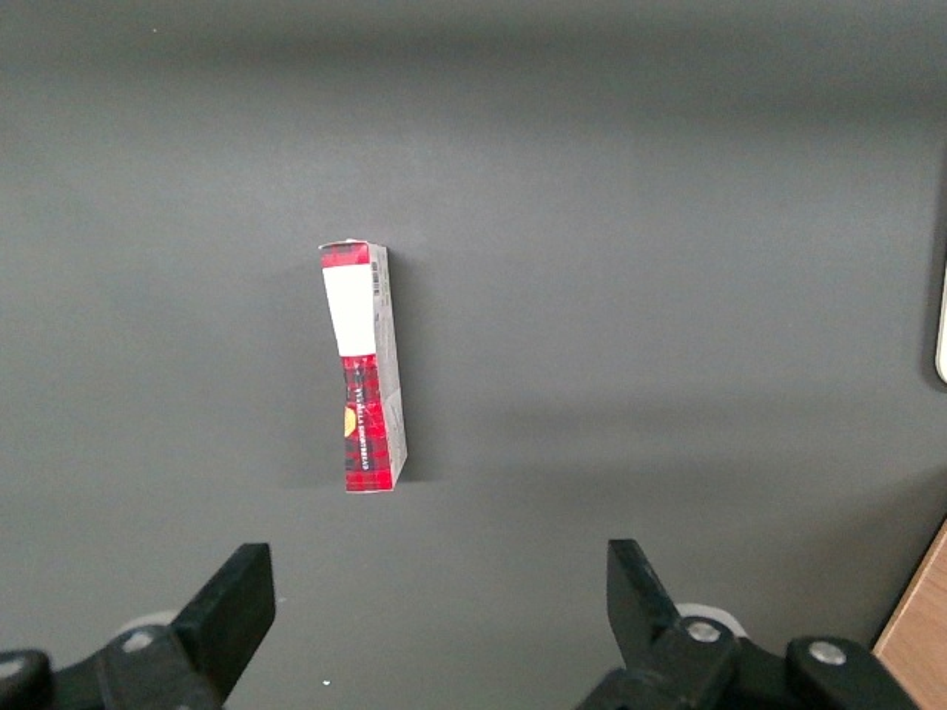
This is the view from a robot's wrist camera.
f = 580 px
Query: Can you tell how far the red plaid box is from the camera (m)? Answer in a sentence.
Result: The depth of the red plaid box is 0.437 meters.
